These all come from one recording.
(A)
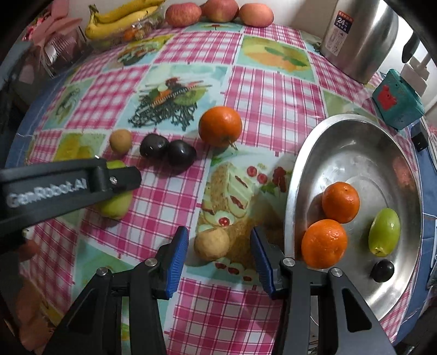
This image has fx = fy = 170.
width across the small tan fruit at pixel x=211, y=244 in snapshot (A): 1.0 inches
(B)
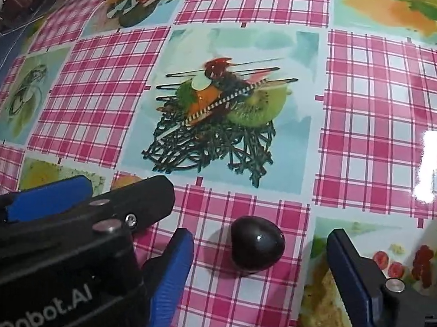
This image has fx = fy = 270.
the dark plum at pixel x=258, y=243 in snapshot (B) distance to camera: 4.5 inches
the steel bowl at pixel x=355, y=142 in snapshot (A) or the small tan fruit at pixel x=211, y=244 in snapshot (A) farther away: The steel bowl
